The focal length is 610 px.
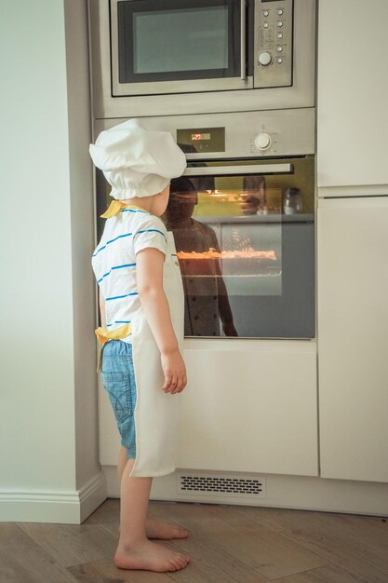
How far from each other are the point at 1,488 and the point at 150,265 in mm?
966

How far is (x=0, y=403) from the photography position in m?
1.96

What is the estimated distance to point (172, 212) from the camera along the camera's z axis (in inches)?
79.0

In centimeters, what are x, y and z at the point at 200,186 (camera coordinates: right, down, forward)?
(2, -34, 198)

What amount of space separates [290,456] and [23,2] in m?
1.63

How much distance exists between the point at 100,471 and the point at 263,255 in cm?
93

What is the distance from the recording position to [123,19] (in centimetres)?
199

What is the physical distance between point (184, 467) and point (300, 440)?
39cm

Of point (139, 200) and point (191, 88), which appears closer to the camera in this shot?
point (139, 200)

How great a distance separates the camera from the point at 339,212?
1.87 metres

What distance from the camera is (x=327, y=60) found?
1.85 meters

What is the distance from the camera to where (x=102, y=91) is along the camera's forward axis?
2029 millimetres

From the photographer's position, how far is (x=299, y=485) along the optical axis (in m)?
1.99

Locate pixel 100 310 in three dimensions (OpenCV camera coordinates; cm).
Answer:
(-29, 6, 188)

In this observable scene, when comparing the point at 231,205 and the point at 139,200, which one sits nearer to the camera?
the point at 139,200

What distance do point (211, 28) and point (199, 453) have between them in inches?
53.5

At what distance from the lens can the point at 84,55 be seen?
6.56ft

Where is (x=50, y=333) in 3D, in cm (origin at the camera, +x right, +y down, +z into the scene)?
(-45, 13, 192)

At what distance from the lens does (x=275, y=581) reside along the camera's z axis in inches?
60.4

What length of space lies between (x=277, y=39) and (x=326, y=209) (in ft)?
1.79
